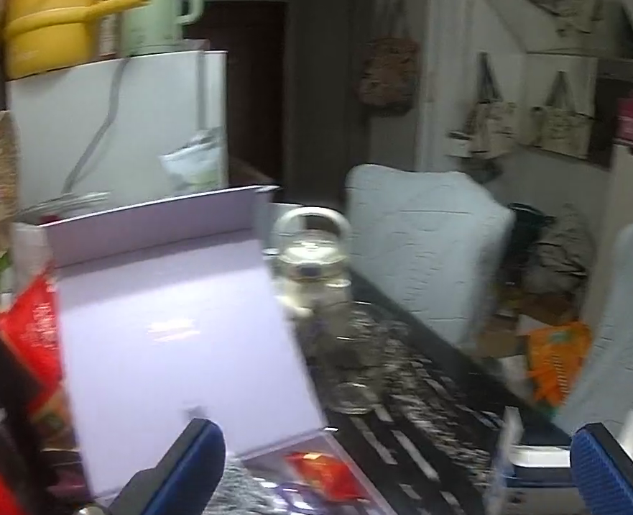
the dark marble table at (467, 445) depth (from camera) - 17 inches
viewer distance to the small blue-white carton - 11 inches
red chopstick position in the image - Not in this picture
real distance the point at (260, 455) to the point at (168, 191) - 30 inches
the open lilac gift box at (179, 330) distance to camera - 15 inches
